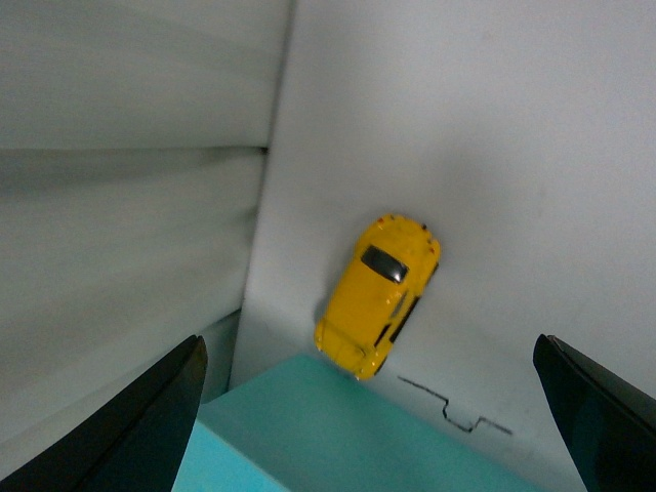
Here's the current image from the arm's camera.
For the log: distance between the toy at 379,295 and the surface at 494,137? Answer in a sentence.
The distance is about 0.099 m.

For the toy at 379,295 and the surface at 259,270, which is farther from the camera? Answer in a sentence.
My answer is the surface at 259,270.

So how far is the surface at 388,107 from the surface at 86,459? Tell me briefly.
Best guess: 0.213 m.

Of the surface at 294,40 and the surface at 547,90, which lies nearer to the camera? Answer in a sentence.
The closer one is the surface at 547,90.

Please compute the straight-line distance between the surface at 294,40 and the surface at 596,351. Tell me briefly.
Looks like 0.238 m.

